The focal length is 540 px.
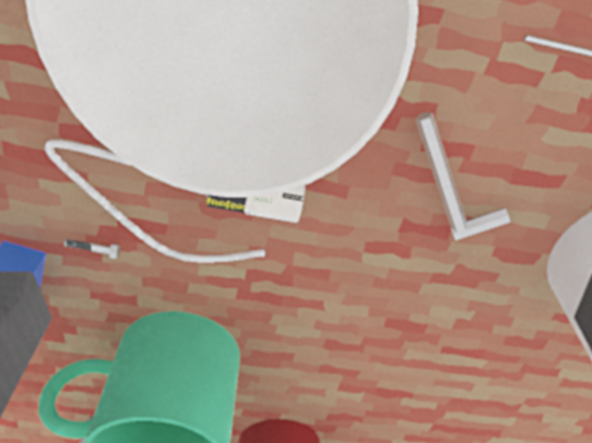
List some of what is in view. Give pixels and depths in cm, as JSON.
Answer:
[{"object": "bolt", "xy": [95, 247], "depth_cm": 33.0}, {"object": "bowl", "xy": [223, 26], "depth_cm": 25.8}, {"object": "hex key", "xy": [448, 183], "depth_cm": 30.0}]

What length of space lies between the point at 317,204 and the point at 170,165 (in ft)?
0.318

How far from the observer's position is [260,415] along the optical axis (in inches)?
16.99

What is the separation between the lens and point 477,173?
305mm

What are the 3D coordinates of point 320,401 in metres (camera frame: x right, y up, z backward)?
(0.020, -0.142, -0.421)

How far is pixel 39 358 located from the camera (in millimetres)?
394

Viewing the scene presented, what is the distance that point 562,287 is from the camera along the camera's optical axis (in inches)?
12.61

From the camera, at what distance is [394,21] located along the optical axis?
22.1 cm

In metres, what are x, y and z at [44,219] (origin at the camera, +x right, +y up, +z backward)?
(-0.149, 0.000, -0.326)

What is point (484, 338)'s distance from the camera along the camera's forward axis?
380 mm

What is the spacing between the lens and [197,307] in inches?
14.36

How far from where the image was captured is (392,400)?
0.420 metres
